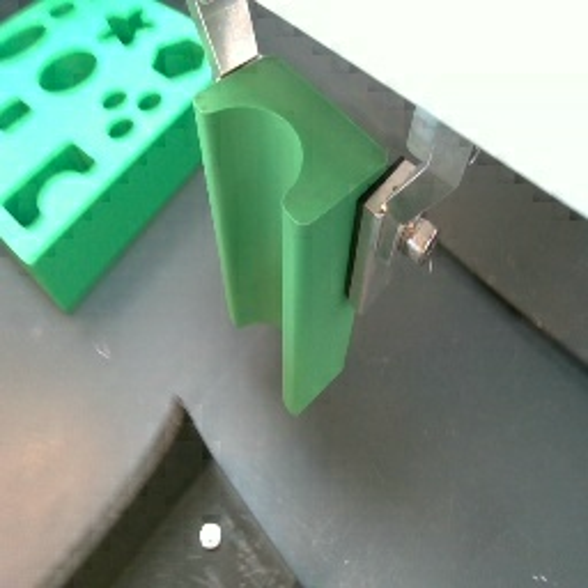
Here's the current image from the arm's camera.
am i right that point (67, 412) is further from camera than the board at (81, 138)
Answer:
no
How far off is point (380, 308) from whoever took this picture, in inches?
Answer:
10.6
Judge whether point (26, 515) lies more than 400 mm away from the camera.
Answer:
no
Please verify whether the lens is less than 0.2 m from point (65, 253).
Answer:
no
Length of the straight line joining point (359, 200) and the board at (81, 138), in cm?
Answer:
26.8
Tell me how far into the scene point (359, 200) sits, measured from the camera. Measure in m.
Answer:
0.105
